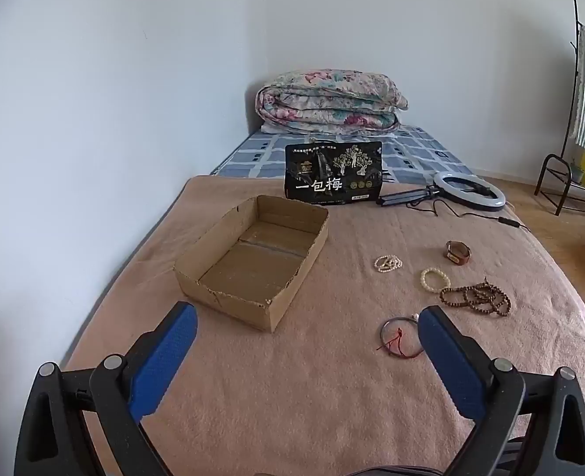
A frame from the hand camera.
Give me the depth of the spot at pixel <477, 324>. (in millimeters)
333
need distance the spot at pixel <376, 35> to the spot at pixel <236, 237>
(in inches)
62.1
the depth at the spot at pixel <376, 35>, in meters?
1.265
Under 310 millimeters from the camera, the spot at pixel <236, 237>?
No
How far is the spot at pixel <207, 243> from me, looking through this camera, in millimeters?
442
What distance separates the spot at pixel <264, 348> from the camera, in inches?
13.2
